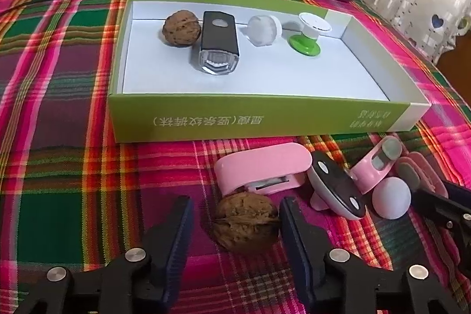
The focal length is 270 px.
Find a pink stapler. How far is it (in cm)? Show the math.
Location: (269, 169)
Edge pixels: (217, 179), (311, 162)
Size in the image = √((311 − 217)² + (179 − 162)²) = 96 px
Physical size ≈ 4.7 cm
Depth = focal length × physical size / size in the image = 270 × 4.7 / 96 = 13.2 cm
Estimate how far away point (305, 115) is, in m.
0.156
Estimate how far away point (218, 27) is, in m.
0.198
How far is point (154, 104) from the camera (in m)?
0.122
